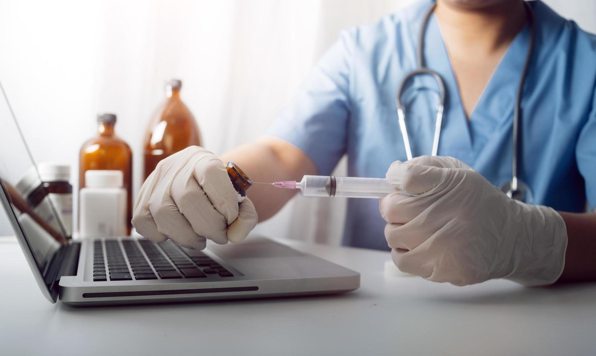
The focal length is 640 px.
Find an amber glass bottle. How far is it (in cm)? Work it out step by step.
Position in the image: (108, 158)
Edge pixels: (97, 115), (130, 232)
Span in the image = sqrt((130 - 97)**2 + (232 - 115)**2) = 122 px
True span ~ 16.3 cm
Distance from the camera = focal length * true span / span in the image = 640 * 16.3 / 122 = 85.5 cm
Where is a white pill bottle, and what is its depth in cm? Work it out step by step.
Position in the image: (102, 204)
Edge pixels: (101, 236), (104, 170)
Span in the image = sqrt((104 - 101)**2 + (236 - 170)**2) = 66 px
True span ~ 8.4 cm
Distance from the camera = focal length * true span / span in the image = 640 * 8.4 / 66 = 81.5 cm
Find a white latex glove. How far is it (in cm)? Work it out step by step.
Position in the image: (467, 227)
Edge pixels: (381, 199), (564, 260)
Span in the image = sqrt((564 - 381)**2 + (260 - 199)**2) = 193 px
True span ~ 17.1 cm
Distance from the camera = focal length * true span / span in the image = 640 * 17.1 / 193 = 56.7 cm
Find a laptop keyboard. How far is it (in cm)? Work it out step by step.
Position in the image: (151, 263)
Edge pixels: (93, 257), (232, 274)
Span in the image = sqrt((232 - 93)**2 + (274 - 257)**2) = 140 px
True span ~ 12.5 cm
Distance from the camera = focal length * true span / span in the image = 640 * 12.5 / 140 = 57.1 cm
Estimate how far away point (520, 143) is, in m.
0.866
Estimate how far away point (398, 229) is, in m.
0.566
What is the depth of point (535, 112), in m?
0.876
